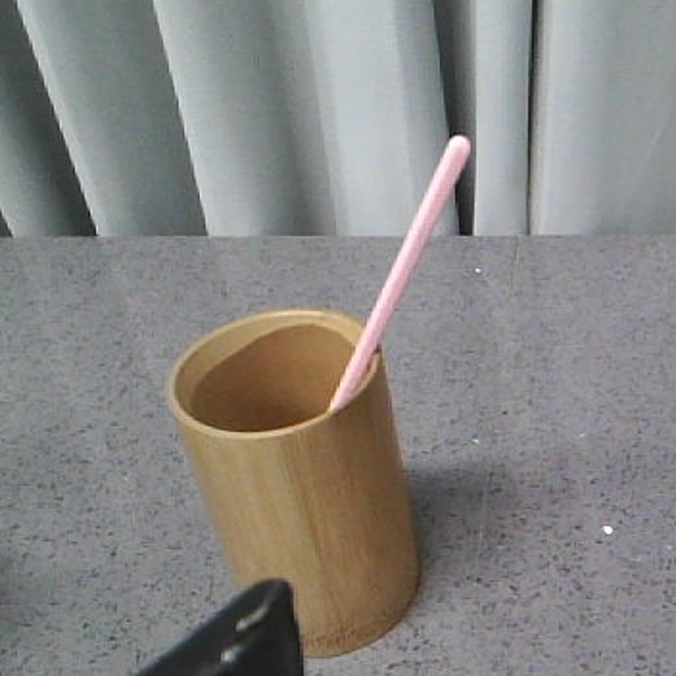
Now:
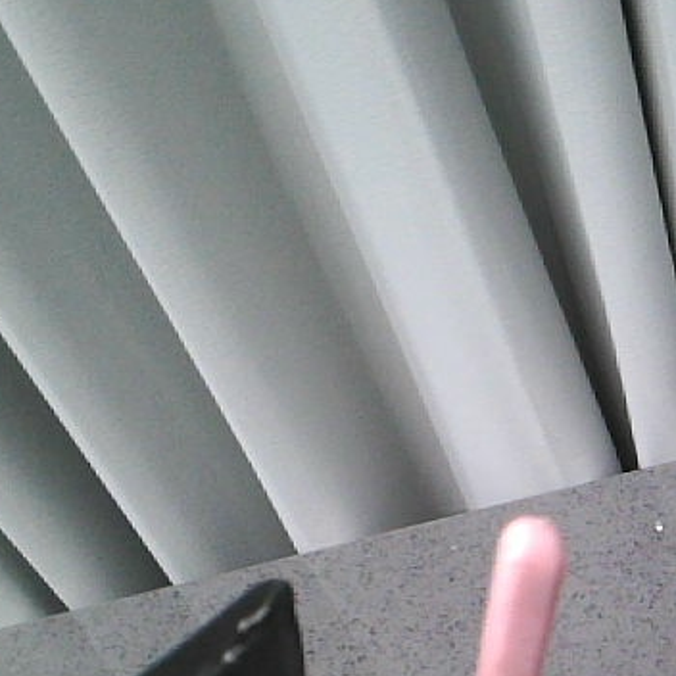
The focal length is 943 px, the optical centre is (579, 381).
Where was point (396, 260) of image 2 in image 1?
[339, 38]
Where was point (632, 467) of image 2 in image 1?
[468, 233]
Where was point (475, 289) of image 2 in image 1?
[391, 75]
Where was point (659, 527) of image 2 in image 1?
[478, 269]
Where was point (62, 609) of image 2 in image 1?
[6, 235]
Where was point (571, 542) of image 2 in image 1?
[417, 267]
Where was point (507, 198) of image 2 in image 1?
[428, 18]
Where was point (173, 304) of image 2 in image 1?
[169, 23]
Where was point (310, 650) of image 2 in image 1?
[222, 293]
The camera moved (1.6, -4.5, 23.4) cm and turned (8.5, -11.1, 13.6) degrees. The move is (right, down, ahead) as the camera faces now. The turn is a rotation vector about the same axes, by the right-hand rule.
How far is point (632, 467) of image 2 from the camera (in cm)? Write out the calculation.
Same point in image 1: (468, 233)
Lens distortion: small
Corrected for the turn = (468, 233) rotated by (-8.5, 11.1, -13.6) degrees = (635, 382)
Disparity in y = 382 - 467 = -85 px
Pixels from centre = 382 - 381 = 1 px
Depth = (focal length * move down - pixels from centre * move ahead) / disparity = (943 * (-4.5) - 1 * 23.4) / (-85) = (-4243.5 - 23.4) / (-85) = -4266.9 / (-85) = 50.2 cm
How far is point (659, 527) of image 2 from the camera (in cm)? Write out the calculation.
Same point in image 1: (478, 269)
Lens distortion: small
Corrected for the turn = (478, 269) rotated by (-8.5, 11.1, -13.6) degrees = (653, 414)
Disparity in y = 414 - 527 = -113 px
Pixels from centre = 414 - 381 = 33 px
Depth = (focal length * move down - pixels from centre * move ahead) / disparity = (943 * (-4.5) - 33 * 23.4) / (-113) = (-4243.5 - 772.2) / (-113) = -5015.7 / (-113) = 44.4 cm
